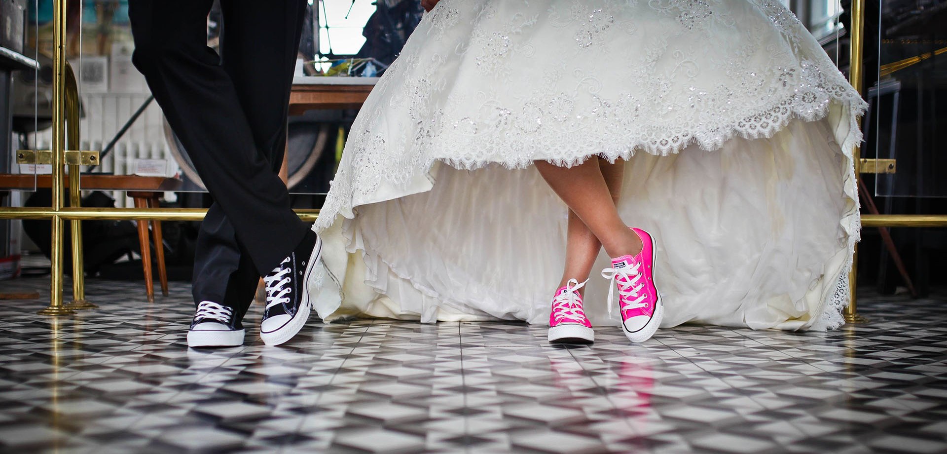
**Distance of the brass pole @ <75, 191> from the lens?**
2.67 metres.

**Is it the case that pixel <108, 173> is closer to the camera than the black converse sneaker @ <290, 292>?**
Nope.

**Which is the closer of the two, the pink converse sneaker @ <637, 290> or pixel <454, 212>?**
The pink converse sneaker @ <637, 290>.

